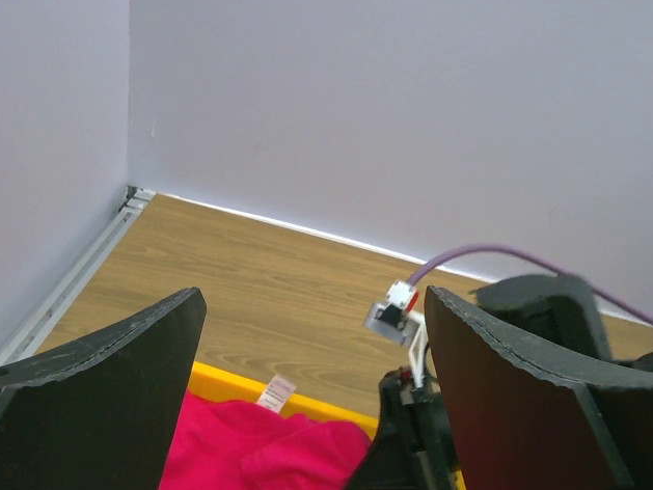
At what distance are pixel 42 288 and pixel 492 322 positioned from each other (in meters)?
0.574

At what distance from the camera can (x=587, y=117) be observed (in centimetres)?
65.2

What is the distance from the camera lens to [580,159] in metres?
0.693

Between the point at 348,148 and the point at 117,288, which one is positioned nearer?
the point at 117,288

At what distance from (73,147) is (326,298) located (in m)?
0.399

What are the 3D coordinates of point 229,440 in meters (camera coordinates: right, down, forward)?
(-0.089, 0.180, 0.370)

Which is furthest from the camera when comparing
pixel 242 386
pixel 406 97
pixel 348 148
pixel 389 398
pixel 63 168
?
pixel 348 148

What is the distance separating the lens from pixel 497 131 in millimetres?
667

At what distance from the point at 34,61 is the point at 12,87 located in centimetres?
4.0

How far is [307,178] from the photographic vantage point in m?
0.719

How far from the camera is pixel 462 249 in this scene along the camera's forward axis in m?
0.791

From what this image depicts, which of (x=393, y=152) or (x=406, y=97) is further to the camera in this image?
(x=393, y=152)

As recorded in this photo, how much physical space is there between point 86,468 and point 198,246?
58.1 centimetres

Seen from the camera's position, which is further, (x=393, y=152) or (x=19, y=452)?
(x=393, y=152)

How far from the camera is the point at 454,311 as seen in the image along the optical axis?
0.390ft

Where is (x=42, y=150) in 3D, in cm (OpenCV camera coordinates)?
(-31.9, -10.6, 45.5)

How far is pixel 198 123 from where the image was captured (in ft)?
2.185

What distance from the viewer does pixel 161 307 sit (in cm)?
11.9

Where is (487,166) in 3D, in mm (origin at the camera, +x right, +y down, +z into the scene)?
(279, -136, 702)

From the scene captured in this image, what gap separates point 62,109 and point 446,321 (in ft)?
1.717

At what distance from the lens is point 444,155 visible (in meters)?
0.692

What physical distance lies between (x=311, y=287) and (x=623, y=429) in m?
0.594

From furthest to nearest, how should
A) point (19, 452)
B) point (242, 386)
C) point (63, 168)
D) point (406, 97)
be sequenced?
point (406, 97), point (63, 168), point (242, 386), point (19, 452)
